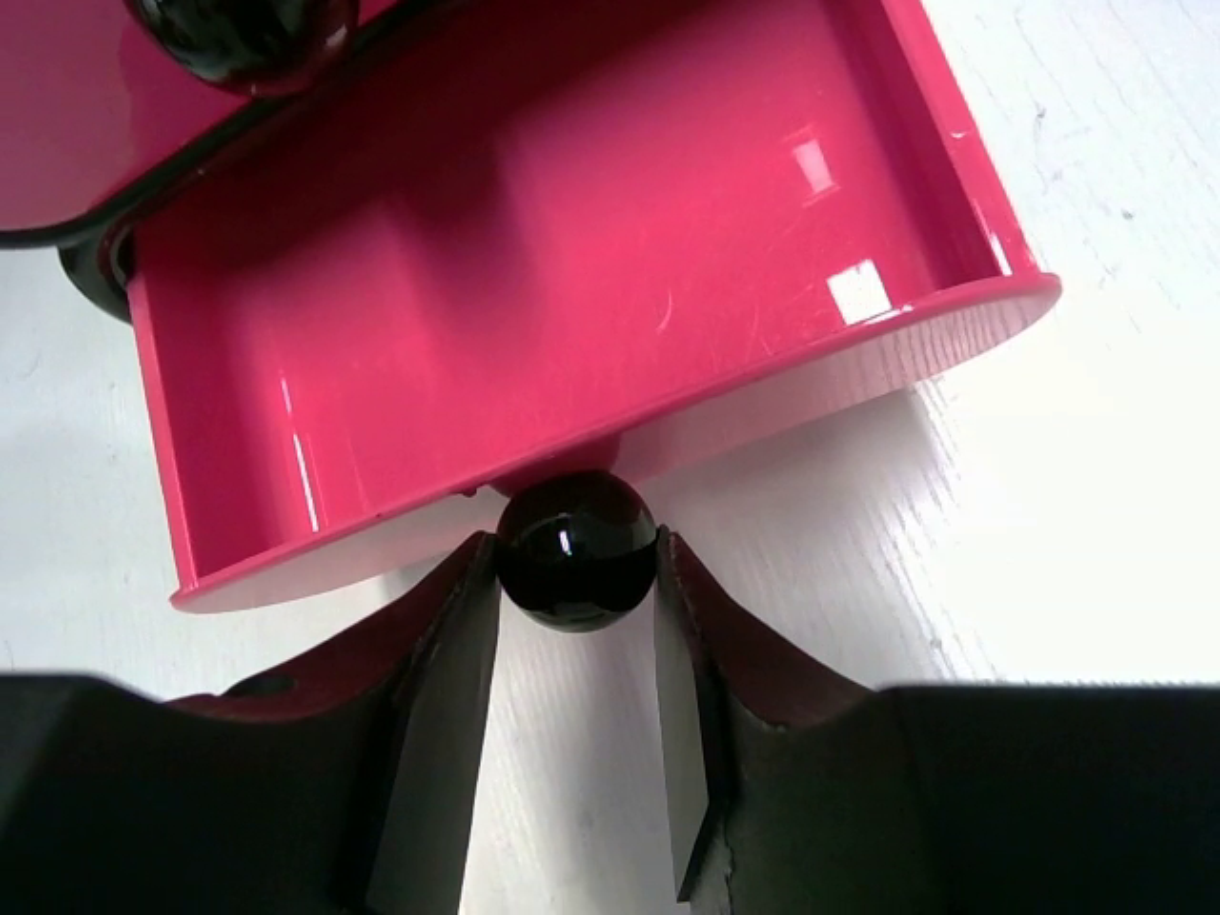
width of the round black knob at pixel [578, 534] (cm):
2.9
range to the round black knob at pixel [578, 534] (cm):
12.8
